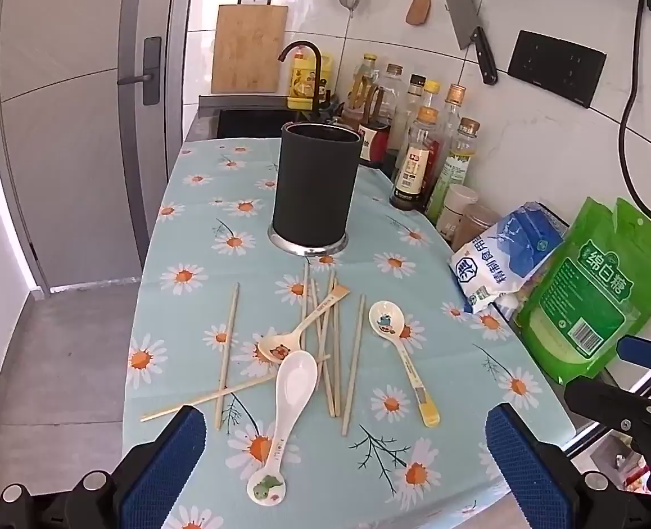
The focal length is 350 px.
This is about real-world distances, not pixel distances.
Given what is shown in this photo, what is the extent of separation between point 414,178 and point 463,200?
0.12m

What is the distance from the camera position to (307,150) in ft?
1.34

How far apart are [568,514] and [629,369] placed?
40.9cm

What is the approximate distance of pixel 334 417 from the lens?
0.29 m

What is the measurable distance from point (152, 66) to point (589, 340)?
4.918 ft

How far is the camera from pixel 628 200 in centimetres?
29.5

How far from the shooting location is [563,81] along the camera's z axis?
1.176 feet

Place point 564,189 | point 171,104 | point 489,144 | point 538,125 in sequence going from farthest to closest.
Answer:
point 171,104, point 489,144, point 538,125, point 564,189

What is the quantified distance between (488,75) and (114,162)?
140.1 centimetres

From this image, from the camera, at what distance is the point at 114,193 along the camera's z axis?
52.31 inches

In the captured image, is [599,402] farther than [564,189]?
No

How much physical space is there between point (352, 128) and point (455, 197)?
1.444 feet

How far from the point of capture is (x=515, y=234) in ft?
1.44

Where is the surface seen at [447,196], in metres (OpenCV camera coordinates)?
(0.202, -0.118, 0.552)

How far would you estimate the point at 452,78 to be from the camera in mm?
614

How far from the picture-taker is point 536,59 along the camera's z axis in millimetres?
394

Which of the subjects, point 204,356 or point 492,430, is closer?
point 492,430

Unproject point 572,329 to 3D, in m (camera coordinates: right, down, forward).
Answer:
(0.298, 0.070, 0.339)

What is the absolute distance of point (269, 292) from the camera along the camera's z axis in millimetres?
419

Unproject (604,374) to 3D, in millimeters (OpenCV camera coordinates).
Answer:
(357, 129, 323)

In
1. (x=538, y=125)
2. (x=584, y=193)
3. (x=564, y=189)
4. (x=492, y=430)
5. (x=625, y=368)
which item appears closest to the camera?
(x=492, y=430)

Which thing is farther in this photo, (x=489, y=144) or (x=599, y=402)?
(x=489, y=144)

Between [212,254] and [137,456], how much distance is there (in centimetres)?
41.1
